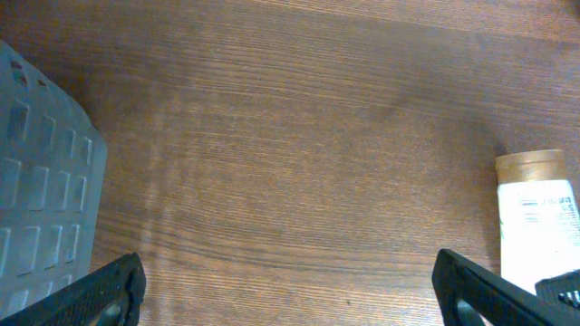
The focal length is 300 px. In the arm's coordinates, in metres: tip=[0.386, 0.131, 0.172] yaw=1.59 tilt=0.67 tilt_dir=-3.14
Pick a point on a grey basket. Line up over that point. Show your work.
Grey basket: pixel (53, 149)
Spot straight below the gripper: (286, 240)
Error right in the image ≈ -0.162 m
Error up in the image ≈ 0.062 m
Image right, in the arm's axes = (cos(yaw), sin(yaw)) = (cos(1.59), sin(1.59)) = (-0.019, 1.000)
Image up, in the arm's axes = (-sin(yaw), cos(yaw)) = (-1.000, -0.019)
Move = error right × image right + error up × image up = -0.162 × (-0.019, 1.000) + 0.062 × (-1.000, -0.019) = (-0.059, -0.163) m
Target = tip + move = (0.386, 0.131) + (-0.059, -0.163) = (0.327, -0.032) m
Length of the move = √((-0.059)² + (-0.163)²) = 0.173 m
Lined up before the move (within 0.02 m)? 0.173 ≥ 0.02, so no
